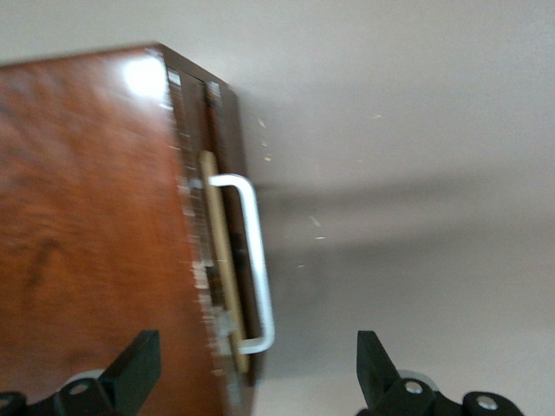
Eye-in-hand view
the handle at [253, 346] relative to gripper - 1.4 cm to the left; 7.0 cm down; 13.1 cm forward
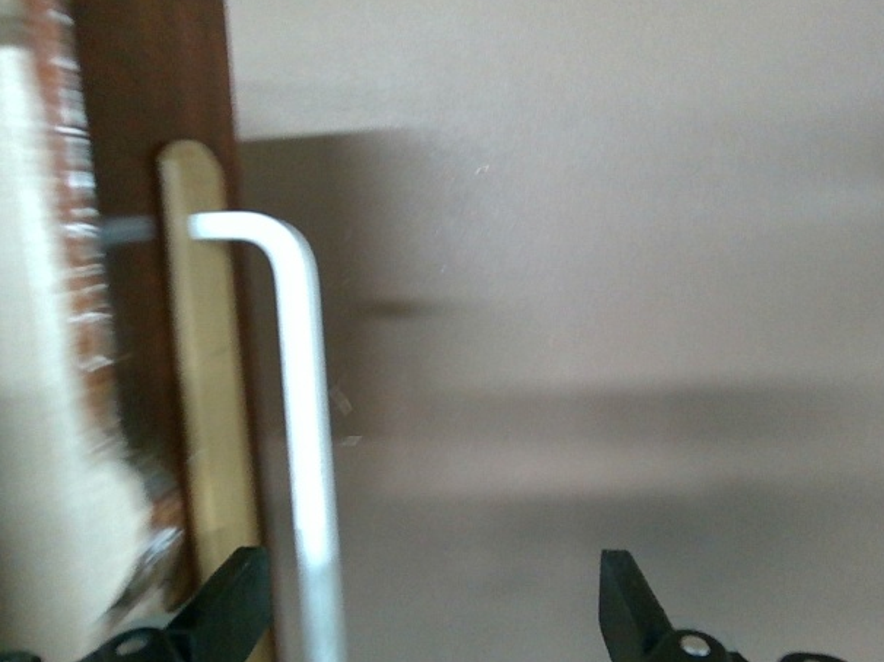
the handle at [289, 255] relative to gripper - 4.5 cm to the left; 9.0 cm up; 1.5 cm forward
